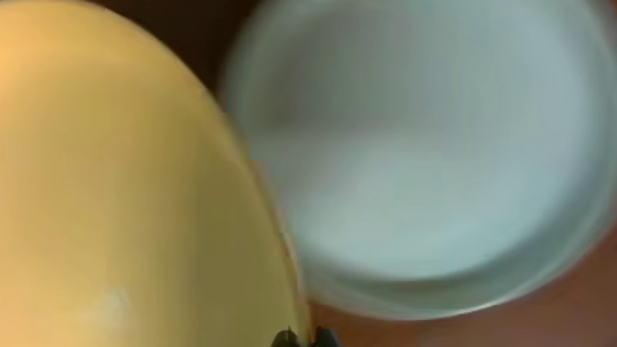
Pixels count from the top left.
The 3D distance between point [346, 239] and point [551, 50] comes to 5.3 inches.
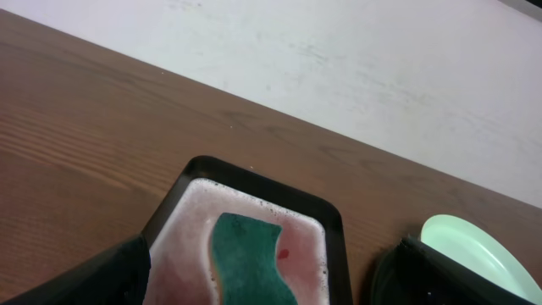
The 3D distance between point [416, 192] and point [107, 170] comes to 21.1 inches.
